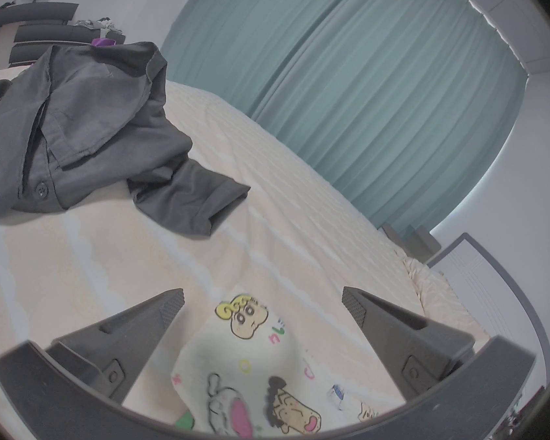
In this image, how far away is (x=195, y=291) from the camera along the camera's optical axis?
13.8 centimetres

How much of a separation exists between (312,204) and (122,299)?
1.562ft

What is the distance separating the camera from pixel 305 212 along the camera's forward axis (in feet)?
1.385

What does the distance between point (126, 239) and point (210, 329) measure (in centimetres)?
11.1

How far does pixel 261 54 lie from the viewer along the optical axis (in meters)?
0.994

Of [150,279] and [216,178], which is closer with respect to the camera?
[150,279]

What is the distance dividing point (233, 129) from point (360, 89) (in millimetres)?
1029

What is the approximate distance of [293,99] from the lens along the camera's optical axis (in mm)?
1092

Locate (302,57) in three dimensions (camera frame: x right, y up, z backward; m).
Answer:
(0.225, 1.178, -0.910)

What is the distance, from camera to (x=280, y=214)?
33.3cm

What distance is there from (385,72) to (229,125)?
1.205 metres

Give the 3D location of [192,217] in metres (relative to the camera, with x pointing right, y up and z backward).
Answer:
(-0.091, 0.002, -0.174)

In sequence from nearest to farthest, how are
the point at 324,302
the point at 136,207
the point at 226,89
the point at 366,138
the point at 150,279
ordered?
the point at 150,279, the point at 136,207, the point at 324,302, the point at 366,138, the point at 226,89

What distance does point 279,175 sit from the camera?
49.5cm

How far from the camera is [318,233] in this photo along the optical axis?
0.385 meters

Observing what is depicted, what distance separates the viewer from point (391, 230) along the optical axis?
127.5 cm

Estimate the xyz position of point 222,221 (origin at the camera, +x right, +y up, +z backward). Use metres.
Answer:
(-0.070, -0.003, -0.219)

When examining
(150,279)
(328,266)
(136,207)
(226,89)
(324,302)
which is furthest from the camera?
(226,89)

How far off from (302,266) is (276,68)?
4.768 feet

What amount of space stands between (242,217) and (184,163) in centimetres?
11.8

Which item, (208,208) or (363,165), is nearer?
(208,208)

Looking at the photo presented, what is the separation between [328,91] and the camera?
1.004 metres

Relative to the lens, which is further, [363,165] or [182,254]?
[363,165]
